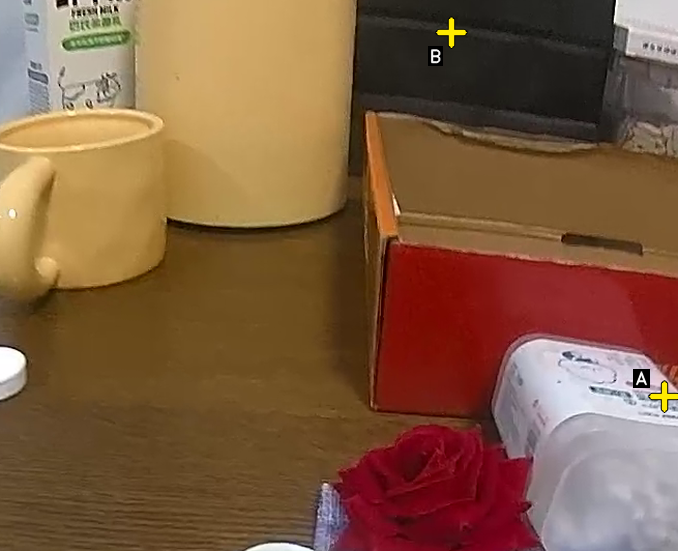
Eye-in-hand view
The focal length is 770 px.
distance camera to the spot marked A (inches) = 10
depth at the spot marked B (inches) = 23
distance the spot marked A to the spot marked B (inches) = 16
